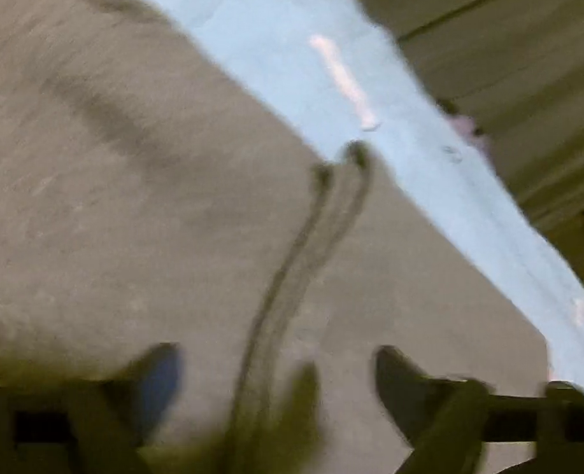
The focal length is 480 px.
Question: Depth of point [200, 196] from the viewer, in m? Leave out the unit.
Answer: 0.178

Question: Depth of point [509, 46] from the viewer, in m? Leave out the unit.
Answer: 1.062

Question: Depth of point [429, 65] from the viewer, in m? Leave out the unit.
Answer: 1.149

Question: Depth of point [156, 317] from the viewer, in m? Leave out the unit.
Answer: 0.145

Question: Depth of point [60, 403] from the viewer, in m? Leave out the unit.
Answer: 0.081

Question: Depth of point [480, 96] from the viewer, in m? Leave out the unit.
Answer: 1.182

